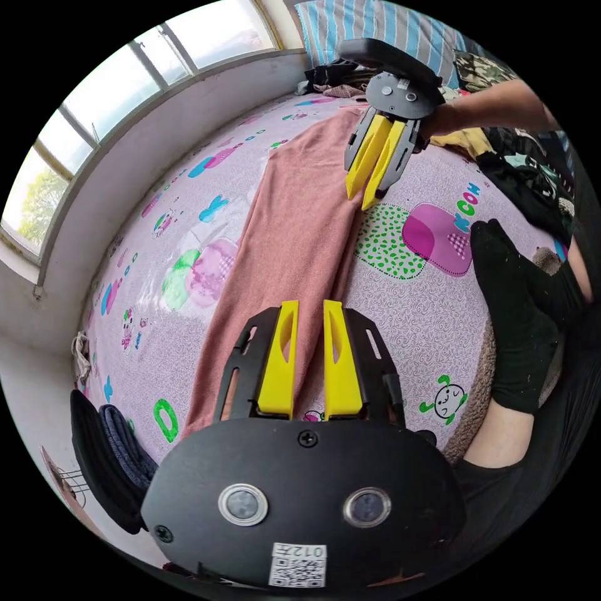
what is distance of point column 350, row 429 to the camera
4.9 centimeters

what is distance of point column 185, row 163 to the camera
60.7 centimeters

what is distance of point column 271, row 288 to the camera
23.9 centimeters

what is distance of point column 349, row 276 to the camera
23.2 centimeters

